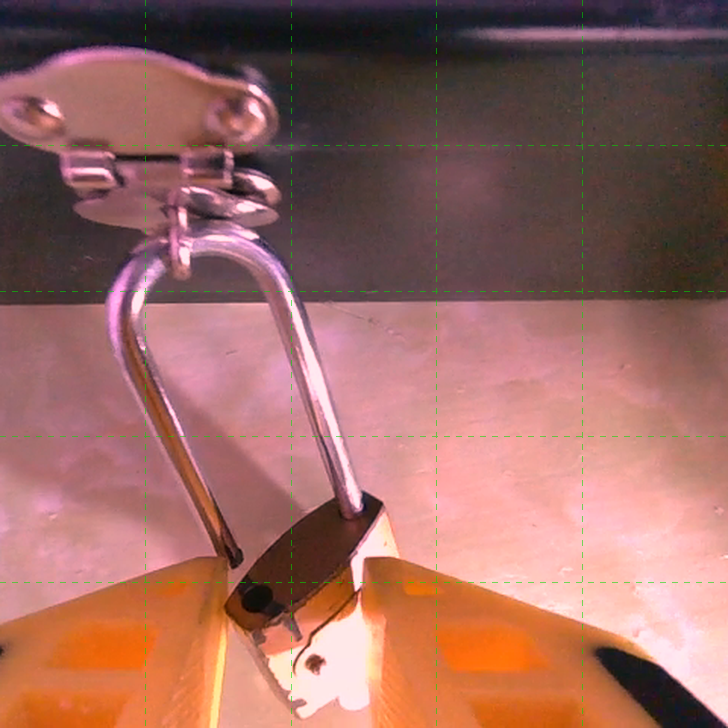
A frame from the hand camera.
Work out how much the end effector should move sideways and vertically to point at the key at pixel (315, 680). Right by 4 millimeters, down by 19 millimeters.
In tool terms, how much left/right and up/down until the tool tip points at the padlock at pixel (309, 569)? Right by 3 millimeters, down by 4 millimeters.
